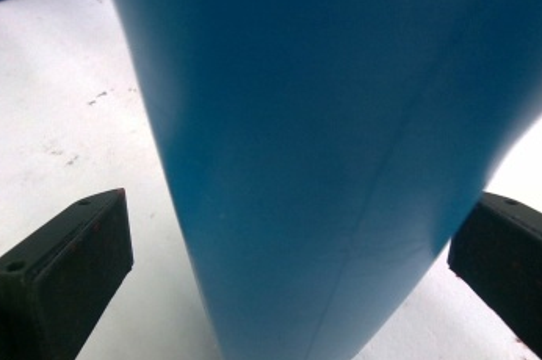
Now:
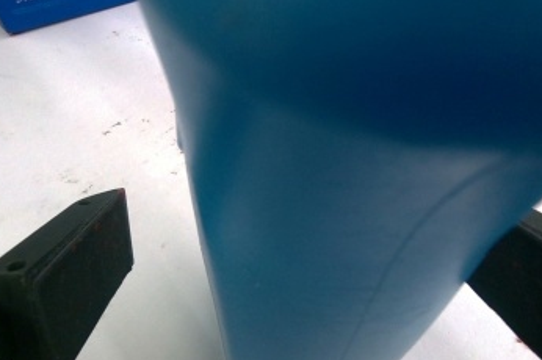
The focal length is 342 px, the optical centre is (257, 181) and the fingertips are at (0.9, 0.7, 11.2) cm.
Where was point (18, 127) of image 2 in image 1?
out of view
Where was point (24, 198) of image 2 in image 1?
[7, 170]
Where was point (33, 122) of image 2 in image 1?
[14, 93]
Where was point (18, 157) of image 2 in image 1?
out of view
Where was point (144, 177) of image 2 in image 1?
[132, 147]
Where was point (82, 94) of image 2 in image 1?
[64, 64]
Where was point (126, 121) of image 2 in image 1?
[111, 90]
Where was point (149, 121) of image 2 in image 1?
[136, 90]
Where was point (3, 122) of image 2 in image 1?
out of view
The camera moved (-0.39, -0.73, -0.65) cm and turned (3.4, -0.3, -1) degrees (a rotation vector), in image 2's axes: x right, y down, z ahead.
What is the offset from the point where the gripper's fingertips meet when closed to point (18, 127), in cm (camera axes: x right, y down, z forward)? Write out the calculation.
Same point in image 1: out of view, so can't triangulate
Estimated depth ~ 24.1 cm
Right of the camera ~ -17.1 cm
Down from the camera ~ -3.8 cm
From the fingertips = (right, down, depth) - fingertips = (-17.1, -3.8, 24.1) - (0.9, 0.7, 11.2) = (-18.0, -4.5, 12.9) cm
If I closed now, would that point be between the fingertips? no
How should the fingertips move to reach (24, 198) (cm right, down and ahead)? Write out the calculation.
Same point in image 1: (7, 170)
Lens distortion: small
With the camera's turn undone = (7, 170) rotated by (-3.4, 0.3, 1) degrees = (10, 186)
Disparity in x = 10 - 24 = -14 px
Pixels from centre = 10 - 257 = -247 px
Depth = (focal length * move right - pixels from centre * move ahead) / disparity = (342 * (-0.39) - (-247) * (-0.65)) / (-14) = (-133.38 - 160.55) / (-14) = -293.93 / (-14) = 21.0 cm
Right of the camera ~ -14.5 cm
Down from the camera ~ 1.0 cm
From the fingertips = (right, down, depth) - fingertips = (-14.5, 1.0, 21.0) - (0.9, 0.7, 11.2) = (-15.4, 0.3, 9.8) cm
If I closed now, would that point be between the fingertips? no
